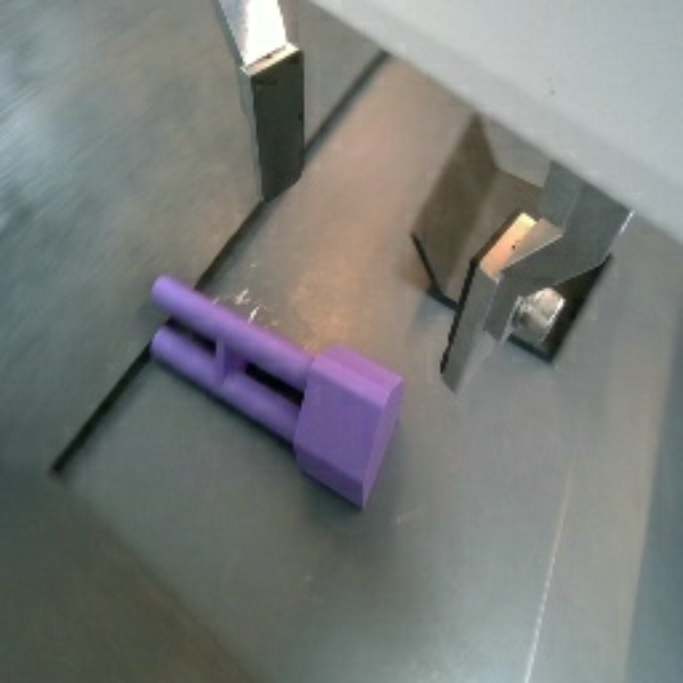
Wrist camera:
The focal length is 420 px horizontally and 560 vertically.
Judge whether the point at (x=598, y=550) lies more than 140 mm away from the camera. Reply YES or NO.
YES
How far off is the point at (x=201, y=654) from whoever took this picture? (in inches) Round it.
7 in
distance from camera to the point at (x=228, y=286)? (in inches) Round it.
12 in
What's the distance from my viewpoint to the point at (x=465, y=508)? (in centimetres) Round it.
23 cm
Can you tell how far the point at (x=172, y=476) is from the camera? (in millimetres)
237 mm
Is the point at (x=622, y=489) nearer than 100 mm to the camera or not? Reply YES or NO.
NO
